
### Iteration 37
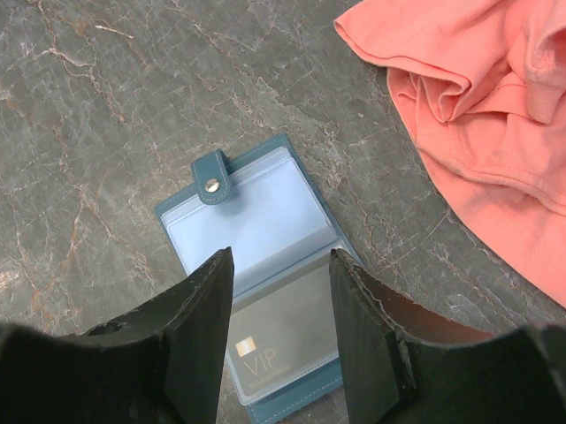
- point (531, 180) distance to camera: 21.1 cm.
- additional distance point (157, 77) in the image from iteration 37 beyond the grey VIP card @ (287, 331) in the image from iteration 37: 5.5 cm.
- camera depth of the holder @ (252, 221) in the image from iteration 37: 24.6 cm.

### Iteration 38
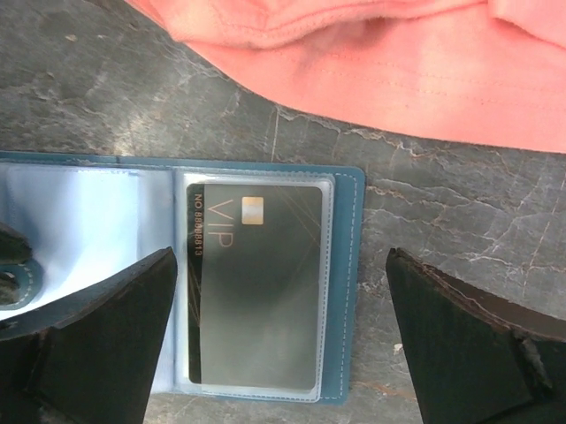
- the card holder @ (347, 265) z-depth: 16.4 cm.
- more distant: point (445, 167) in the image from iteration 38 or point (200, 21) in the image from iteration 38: Point (445, 167) in the image from iteration 38.

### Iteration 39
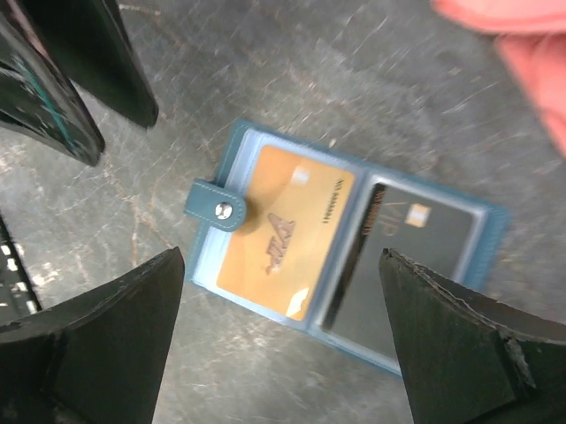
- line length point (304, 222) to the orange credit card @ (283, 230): 1.2 cm.
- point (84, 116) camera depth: 14.1 cm.
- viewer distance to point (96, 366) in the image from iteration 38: 8.7 cm.
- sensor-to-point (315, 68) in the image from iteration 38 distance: 14.4 cm.

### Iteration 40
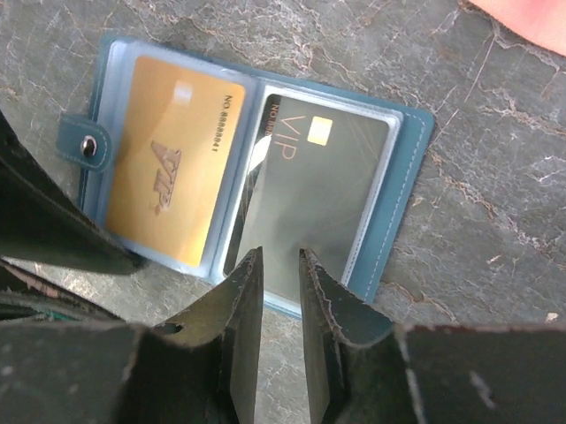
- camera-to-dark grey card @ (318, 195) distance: 16.8 cm.

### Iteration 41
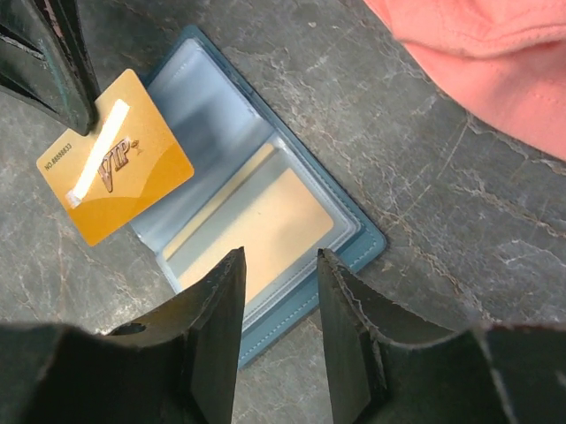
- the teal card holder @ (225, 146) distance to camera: 19.2 cm.

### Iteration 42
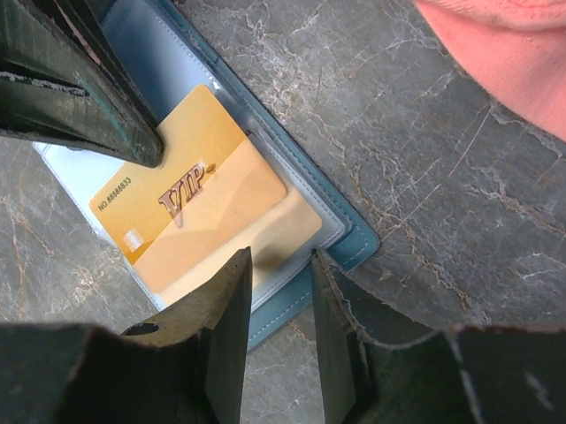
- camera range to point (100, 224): 17.9 cm.
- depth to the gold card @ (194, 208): 16.2 cm.
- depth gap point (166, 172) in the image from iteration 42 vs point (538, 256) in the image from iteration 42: 3.5 cm.
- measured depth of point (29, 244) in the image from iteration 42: 22.1 cm.
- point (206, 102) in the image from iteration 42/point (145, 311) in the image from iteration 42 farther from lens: Point (145, 311) in the image from iteration 42.
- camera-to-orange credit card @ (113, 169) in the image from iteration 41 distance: 18.1 cm.
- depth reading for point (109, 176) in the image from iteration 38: 15.0 cm.
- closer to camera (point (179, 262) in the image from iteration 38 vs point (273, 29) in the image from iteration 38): Point (273, 29) in the image from iteration 38.
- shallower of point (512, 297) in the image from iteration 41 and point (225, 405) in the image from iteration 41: Point (225, 405) in the image from iteration 41.
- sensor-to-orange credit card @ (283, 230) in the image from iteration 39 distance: 21.0 cm.
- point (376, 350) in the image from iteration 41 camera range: 5.6 cm.
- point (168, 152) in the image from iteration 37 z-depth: 27.2 cm.
